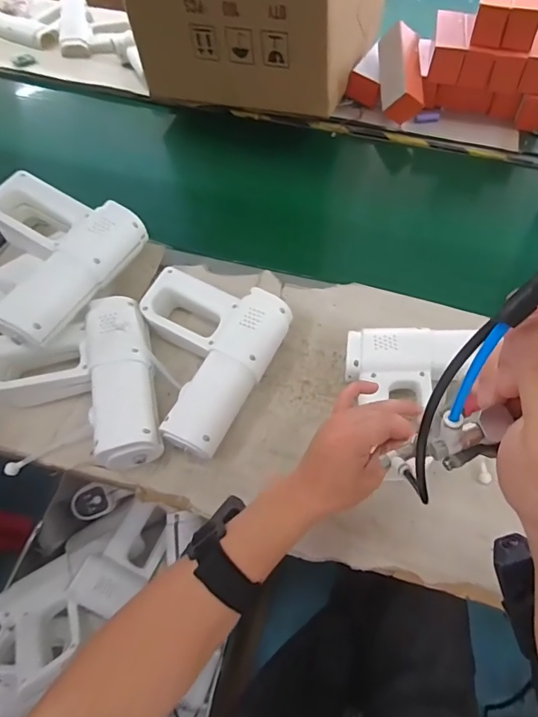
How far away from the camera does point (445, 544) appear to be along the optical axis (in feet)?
1.503

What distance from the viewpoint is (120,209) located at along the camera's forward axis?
0.616 meters

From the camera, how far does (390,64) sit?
801 mm

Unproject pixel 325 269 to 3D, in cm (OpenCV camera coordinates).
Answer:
(17.1, -25.8, 124.3)

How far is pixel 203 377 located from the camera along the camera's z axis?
1.736ft

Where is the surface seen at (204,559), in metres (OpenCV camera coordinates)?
(-0.046, 0.156, 0.363)

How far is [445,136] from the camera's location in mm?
833

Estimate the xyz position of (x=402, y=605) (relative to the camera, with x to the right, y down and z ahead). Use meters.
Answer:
(0.181, 0.324, 0.573)

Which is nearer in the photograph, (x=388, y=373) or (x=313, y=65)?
(x=388, y=373)

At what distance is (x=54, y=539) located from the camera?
907 mm

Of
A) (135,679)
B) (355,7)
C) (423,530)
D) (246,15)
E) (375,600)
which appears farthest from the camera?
(355,7)

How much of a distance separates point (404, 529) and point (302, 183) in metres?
0.887

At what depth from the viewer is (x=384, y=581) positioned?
59.5cm

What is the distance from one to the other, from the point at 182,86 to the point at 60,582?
90.8cm

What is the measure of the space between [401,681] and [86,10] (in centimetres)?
153.4

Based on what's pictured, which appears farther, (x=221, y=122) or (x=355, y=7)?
(x=221, y=122)

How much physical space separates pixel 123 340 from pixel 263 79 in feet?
1.861

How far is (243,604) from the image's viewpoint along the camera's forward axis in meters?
0.856

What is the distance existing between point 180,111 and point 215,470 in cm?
79.0

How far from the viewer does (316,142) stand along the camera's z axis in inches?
38.94

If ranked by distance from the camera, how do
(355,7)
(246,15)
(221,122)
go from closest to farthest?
(246,15), (355,7), (221,122)

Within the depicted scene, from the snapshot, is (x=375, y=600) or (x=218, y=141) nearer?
(x=375, y=600)

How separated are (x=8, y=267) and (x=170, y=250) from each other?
0.212 m
